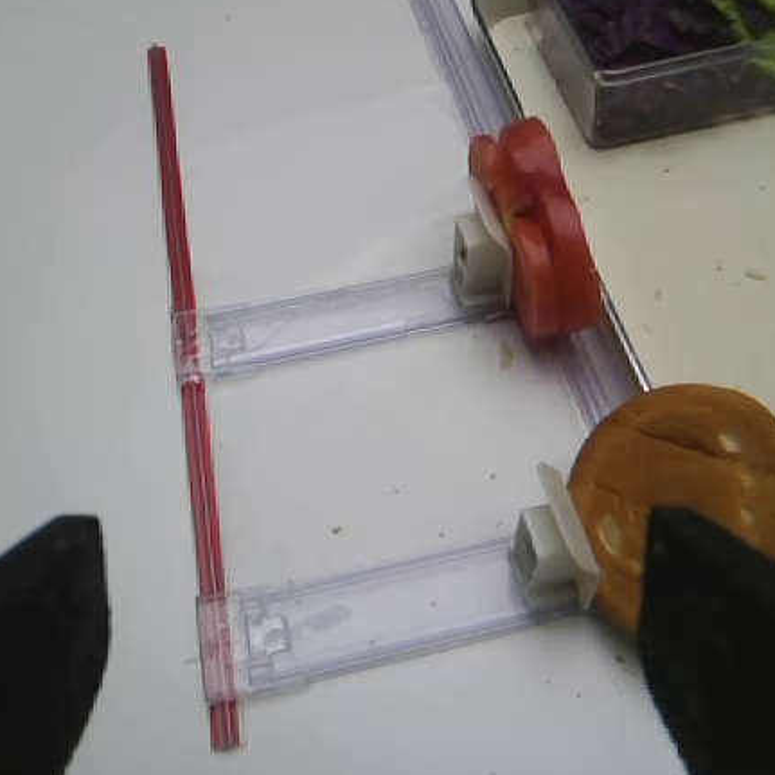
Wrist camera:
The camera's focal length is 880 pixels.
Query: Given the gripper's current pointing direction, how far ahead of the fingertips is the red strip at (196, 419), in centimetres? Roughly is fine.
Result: 22 centimetres or so.
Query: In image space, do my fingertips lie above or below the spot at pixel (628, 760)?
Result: The fingertips appear above the spot at pixel (628, 760) in the picture.
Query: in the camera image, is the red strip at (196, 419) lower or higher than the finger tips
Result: The red strip at (196, 419) is higher in the camera image.
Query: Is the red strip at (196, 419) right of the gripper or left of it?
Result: Left for the red strip at (196, 419).
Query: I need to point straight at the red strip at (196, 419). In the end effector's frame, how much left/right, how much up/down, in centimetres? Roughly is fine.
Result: Move the gripper 7 centimetres to the left and 8 centimetres down.
